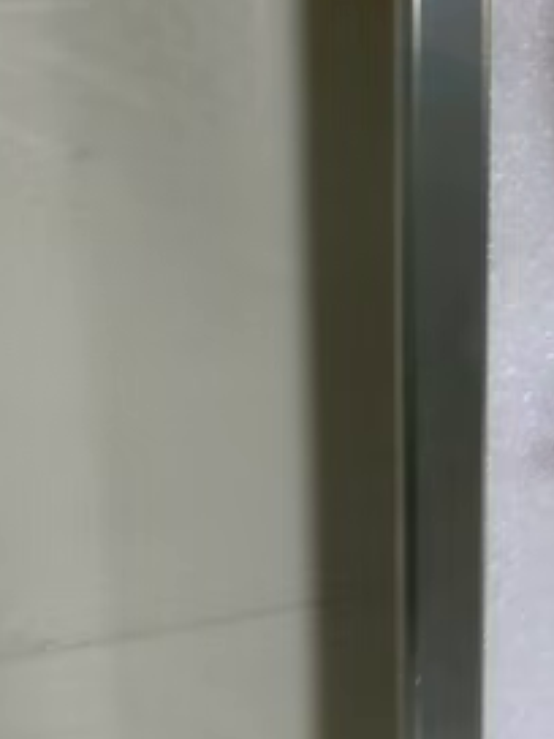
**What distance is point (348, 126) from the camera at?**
16.8 cm

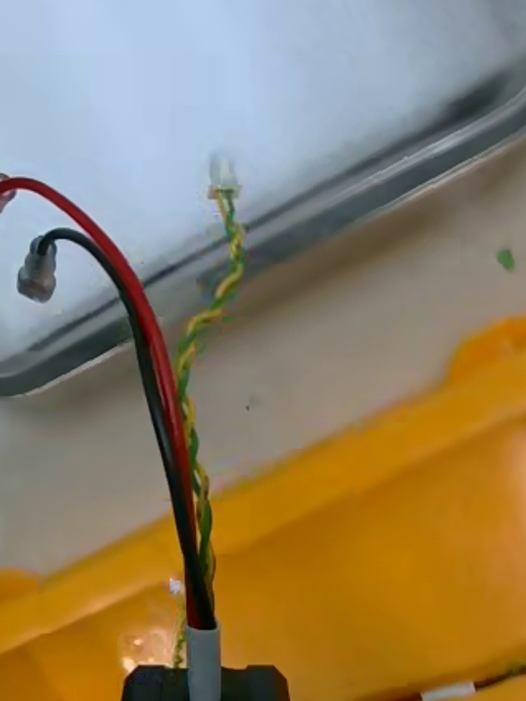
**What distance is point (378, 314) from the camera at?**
25.5 cm

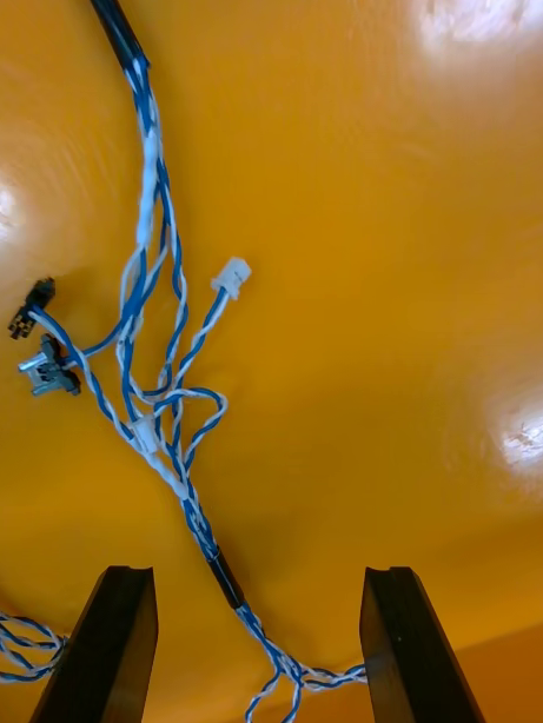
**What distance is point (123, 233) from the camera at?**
10.1 cm

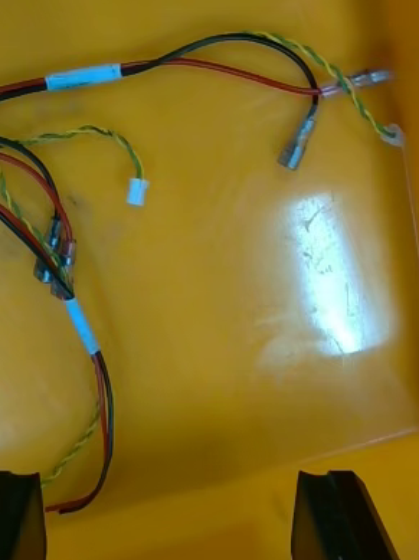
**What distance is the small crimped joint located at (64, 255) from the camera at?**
18.7 cm

